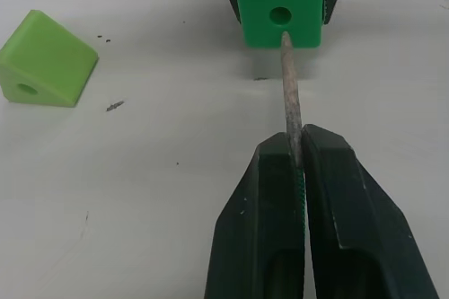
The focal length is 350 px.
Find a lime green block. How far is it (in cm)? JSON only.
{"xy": [44, 65], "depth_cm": 13.8}
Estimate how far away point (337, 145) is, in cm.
8.2
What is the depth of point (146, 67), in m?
0.157
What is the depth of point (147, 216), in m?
0.120
